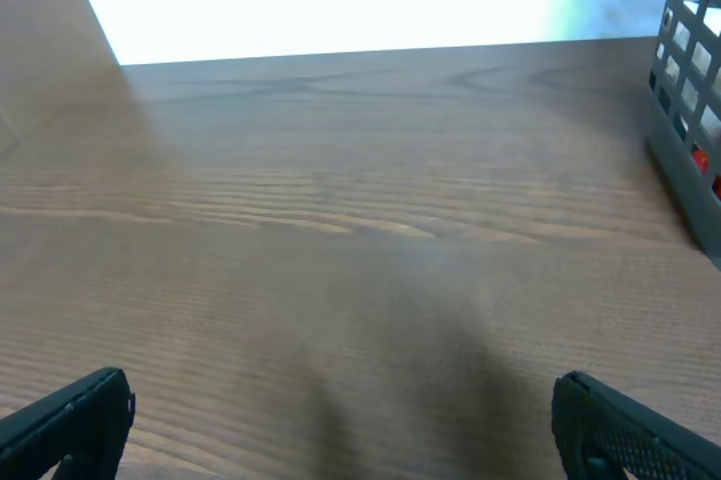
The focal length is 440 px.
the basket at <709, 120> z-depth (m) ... 0.252
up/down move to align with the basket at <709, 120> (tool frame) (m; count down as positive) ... -0.025
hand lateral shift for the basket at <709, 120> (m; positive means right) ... 0.217
